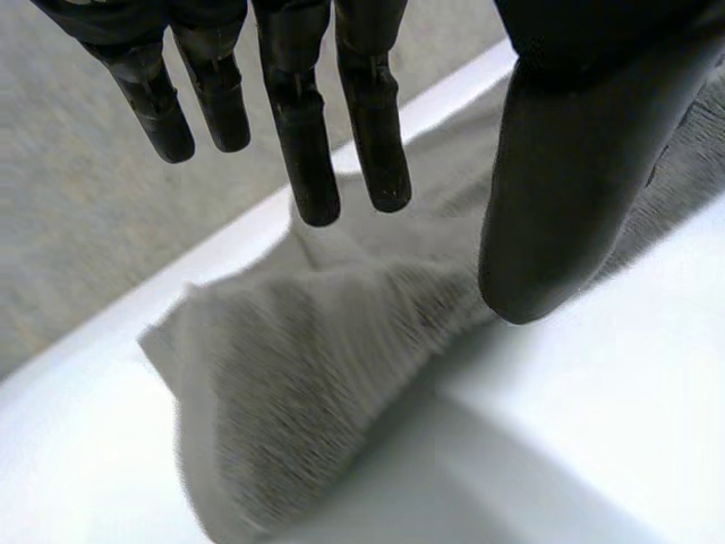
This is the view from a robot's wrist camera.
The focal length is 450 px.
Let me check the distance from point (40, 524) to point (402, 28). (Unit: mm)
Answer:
781 mm
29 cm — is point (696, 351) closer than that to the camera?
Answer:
yes
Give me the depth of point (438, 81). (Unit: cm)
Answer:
79.2 cm
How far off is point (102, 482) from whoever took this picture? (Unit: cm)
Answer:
30.1 cm
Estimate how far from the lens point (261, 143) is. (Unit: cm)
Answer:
67.5 cm
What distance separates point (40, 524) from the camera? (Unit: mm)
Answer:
294 mm
